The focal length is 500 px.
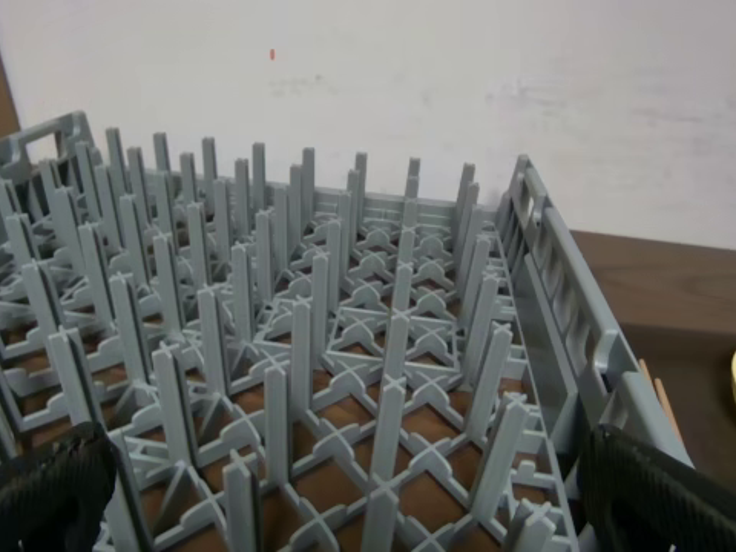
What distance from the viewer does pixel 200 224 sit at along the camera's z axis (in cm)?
39.6

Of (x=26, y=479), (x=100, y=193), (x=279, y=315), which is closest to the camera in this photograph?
(x=26, y=479)

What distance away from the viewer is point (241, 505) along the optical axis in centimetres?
18.2

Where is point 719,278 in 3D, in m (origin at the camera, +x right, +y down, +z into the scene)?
(0.365, 0.003, 0.533)

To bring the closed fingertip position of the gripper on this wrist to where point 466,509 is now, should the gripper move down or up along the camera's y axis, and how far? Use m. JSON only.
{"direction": "down", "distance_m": 0.088}

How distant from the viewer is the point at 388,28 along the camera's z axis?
1.719 ft

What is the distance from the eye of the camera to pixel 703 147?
21.51 inches

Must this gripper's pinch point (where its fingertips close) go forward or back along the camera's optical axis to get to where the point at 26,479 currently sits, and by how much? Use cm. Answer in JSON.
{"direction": "back", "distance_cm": 2.6}

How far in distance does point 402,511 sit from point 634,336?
0.266 metres

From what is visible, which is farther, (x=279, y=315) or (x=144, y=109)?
(x=144, y=109)

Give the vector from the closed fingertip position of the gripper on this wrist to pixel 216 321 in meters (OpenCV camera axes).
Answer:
(-0.080, -0.008, 0.184)

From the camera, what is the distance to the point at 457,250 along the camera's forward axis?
0.488 meters

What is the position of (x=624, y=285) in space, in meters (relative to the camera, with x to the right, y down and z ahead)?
(0.253, 0.010, 0.505)

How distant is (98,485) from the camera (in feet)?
0.291

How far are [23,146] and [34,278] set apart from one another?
0.225 m

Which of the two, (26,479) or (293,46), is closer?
(26,479)

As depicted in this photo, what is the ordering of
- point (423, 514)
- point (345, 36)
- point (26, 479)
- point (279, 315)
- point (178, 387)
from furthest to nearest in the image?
point (345, 36)
point (279, 315)
point (423, 514)
point (178, 387)
point (26, 479)

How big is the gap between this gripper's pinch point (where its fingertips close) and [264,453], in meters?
0.194

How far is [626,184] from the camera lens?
576 millimetres

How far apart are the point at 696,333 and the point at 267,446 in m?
0.374

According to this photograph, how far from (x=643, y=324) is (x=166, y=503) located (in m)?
0.403

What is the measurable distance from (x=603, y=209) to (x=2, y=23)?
0.747 m

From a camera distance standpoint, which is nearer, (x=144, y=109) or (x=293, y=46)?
(x=293, y=46)

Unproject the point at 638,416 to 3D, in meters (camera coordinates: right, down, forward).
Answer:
(0.111, 0.058, 0.209)

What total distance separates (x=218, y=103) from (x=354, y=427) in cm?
45.1

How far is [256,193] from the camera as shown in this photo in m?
0.525

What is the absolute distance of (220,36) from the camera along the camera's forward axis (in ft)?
1.796
